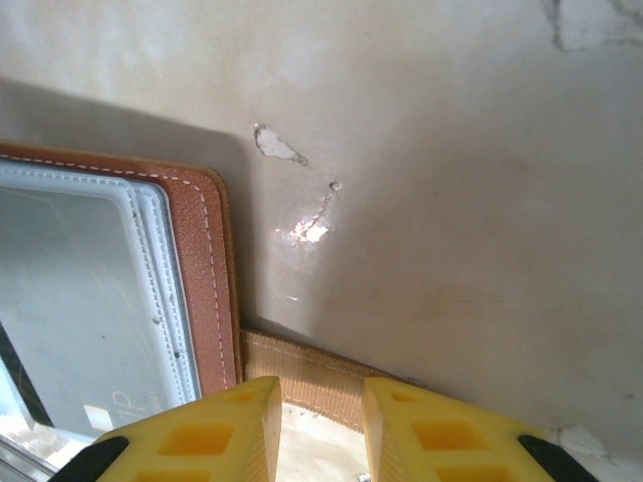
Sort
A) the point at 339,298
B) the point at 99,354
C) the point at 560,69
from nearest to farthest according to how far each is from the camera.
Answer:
the point at 560,69 → the point at 339,298 → the point at 99,354

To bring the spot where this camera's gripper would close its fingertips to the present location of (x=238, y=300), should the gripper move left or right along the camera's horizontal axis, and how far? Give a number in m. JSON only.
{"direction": "left", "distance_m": 0.021}

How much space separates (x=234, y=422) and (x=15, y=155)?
7.8 cm

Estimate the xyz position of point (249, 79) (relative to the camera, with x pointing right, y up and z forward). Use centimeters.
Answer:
(-1.3, 3.1, 7.3)

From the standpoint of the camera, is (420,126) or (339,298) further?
(339,298)

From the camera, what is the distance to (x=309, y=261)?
0.085 m

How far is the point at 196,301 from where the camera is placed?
3.61 inches

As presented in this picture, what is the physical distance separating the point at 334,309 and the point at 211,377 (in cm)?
3.9

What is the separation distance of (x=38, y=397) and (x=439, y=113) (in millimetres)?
140

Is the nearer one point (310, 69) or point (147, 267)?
point (310, 69)

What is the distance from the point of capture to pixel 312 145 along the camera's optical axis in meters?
0.073

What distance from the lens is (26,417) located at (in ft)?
0.426

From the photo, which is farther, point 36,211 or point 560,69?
point 36,211

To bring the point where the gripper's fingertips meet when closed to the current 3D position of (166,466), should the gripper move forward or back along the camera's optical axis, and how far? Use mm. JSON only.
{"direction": "back", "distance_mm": 36}

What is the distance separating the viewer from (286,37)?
0.067 metres

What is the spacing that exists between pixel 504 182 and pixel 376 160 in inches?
0.84

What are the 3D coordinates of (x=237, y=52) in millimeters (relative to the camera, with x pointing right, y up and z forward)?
(-15, 35, 72)

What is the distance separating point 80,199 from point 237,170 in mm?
36

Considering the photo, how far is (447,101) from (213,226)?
5.0 cm

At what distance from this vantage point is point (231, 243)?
8.6 centimetres

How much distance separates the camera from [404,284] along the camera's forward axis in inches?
3.05

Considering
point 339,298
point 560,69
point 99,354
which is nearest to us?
point 560,69

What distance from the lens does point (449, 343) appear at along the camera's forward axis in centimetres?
7.9

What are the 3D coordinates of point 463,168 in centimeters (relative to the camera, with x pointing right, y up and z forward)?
(2.3, 1.2, 6.4)

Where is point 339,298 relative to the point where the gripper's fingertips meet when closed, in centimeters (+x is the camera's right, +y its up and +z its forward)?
(0.3, 2.4, -0.7)

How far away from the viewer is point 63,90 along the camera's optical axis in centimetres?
9.5

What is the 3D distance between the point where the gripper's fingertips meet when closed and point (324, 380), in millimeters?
4
